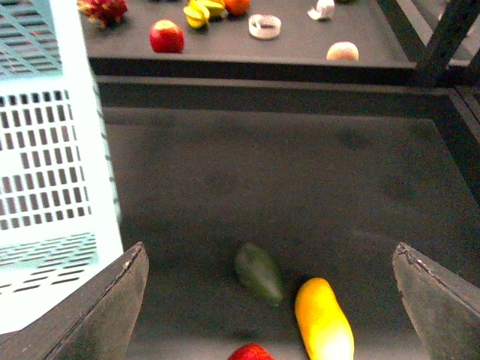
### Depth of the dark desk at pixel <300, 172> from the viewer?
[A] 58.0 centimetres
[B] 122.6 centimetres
A

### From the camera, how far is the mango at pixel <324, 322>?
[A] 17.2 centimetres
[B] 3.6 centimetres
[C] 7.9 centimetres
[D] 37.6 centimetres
D

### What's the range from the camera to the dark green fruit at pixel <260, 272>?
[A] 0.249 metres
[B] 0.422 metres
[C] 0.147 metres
B

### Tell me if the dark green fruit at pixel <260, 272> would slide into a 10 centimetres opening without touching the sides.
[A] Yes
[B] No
A

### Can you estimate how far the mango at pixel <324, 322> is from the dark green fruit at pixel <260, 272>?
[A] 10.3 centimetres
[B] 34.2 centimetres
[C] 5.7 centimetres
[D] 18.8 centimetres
A

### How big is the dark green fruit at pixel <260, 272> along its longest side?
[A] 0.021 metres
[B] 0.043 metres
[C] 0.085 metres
C

